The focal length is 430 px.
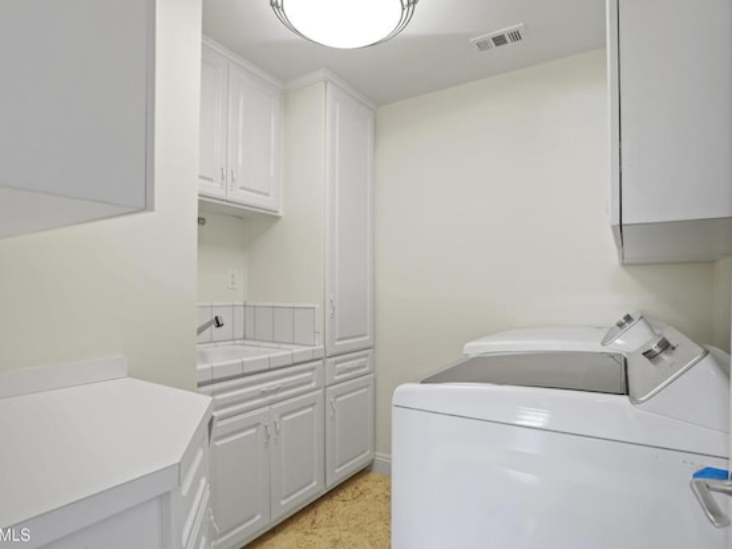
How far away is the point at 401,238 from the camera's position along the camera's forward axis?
112 inches

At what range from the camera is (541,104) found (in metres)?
2.44

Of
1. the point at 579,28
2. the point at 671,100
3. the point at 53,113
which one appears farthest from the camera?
the point at 579,28

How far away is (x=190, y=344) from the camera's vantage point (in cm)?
156

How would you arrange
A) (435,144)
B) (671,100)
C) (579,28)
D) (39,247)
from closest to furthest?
1. (671,100)
2. (39,247)
3. (579,28)
4. (435,144)

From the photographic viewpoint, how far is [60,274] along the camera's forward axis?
47.0 inches

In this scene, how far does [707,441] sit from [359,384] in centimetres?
208

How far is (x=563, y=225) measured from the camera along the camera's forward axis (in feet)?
7.77

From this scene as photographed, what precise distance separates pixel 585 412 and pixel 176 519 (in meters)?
0.82

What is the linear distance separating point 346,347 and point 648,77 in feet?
6.60

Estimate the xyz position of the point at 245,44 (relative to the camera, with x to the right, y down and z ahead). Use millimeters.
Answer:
(-624, -1184, 2194)

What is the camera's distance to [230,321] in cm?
267

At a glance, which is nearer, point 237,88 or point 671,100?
point 671,100

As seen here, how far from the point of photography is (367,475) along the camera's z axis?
9.10ft

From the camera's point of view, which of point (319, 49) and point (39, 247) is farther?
point (319, 49)

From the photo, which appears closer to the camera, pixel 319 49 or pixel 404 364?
pixel 319 49

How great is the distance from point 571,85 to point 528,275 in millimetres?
1060

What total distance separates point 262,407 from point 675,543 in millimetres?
1641

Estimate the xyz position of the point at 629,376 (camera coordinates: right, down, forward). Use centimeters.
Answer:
(67, 26, 109)

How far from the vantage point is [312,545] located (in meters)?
2.01

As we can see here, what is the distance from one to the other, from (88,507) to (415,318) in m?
2.33

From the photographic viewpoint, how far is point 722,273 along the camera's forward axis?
1828mm

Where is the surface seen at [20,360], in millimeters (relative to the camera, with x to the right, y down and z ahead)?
(-911, 228, 1107)
